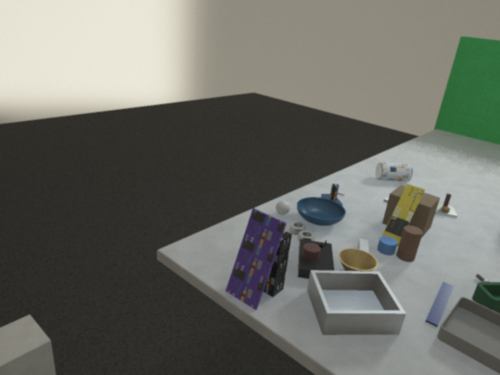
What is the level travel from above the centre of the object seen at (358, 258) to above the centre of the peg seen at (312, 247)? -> About 0.109 m
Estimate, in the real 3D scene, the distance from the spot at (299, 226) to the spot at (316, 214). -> About 0.115 m
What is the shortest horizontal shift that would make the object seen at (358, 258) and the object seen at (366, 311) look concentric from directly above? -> About 0.142 m
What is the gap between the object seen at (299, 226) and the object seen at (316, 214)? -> About 0.021 m
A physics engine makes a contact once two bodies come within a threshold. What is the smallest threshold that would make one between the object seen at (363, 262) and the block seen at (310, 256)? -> About 0.015 m
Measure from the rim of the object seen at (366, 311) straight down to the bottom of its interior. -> About 0.045 m
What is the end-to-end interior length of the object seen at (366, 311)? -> About 0.139 m
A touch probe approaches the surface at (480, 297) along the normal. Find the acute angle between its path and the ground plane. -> About 0 deg
